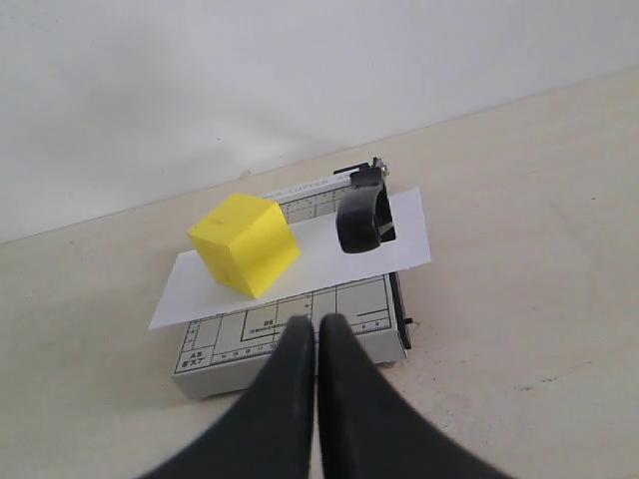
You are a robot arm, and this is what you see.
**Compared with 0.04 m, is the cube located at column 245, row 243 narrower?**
no

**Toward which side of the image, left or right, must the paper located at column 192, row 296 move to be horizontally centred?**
right

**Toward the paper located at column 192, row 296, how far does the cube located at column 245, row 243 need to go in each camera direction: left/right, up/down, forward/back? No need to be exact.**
0.06 m to the left / 0.05 m down / 0.05 m forward

